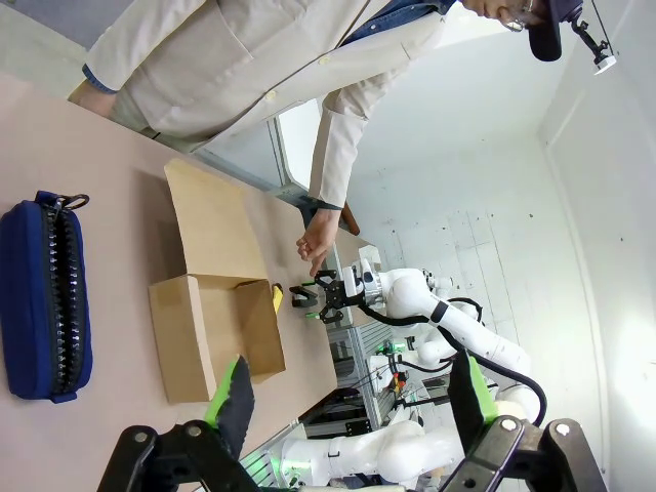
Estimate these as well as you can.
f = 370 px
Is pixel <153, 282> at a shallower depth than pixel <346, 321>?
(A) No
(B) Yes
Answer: (B)
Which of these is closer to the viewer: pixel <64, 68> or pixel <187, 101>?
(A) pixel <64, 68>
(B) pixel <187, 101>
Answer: (B)
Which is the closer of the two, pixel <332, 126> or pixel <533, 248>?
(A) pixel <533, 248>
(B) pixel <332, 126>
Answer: (B)
